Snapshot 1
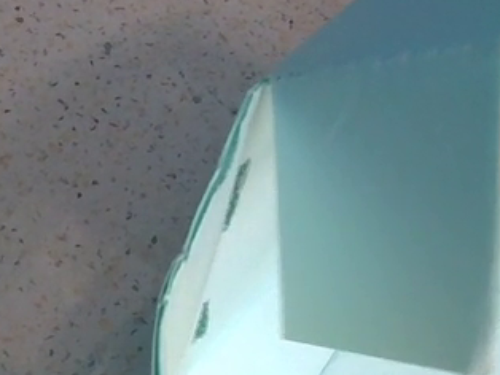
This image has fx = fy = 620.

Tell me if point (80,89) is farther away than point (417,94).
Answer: Yes
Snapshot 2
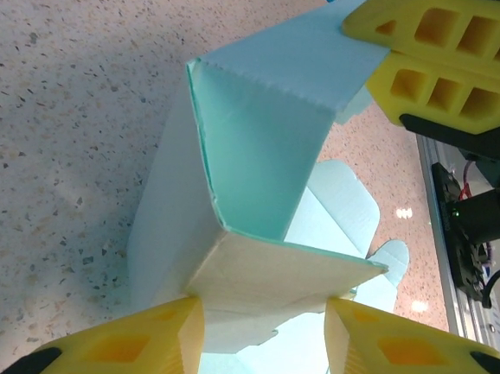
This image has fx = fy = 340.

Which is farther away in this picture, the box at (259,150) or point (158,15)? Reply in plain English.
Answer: Point (158,15) is farther.
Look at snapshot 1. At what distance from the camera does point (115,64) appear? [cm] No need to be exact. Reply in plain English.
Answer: That's 26 cm.
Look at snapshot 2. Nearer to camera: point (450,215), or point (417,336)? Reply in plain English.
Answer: Going with point (417,336).
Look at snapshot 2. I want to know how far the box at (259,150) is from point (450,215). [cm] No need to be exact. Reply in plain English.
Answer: ~44 cm
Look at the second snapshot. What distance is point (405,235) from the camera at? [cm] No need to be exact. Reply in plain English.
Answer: The camera is 36 cm from point (405,235).
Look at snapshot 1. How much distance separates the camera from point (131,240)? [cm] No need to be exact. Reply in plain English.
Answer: I'd say 22 cm.
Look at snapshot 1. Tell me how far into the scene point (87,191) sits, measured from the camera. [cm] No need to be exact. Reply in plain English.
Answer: That's 23 cm.
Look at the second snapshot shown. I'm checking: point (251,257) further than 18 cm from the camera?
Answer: No
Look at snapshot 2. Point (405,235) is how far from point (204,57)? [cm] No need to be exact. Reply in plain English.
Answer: They're about 33 cm apart.
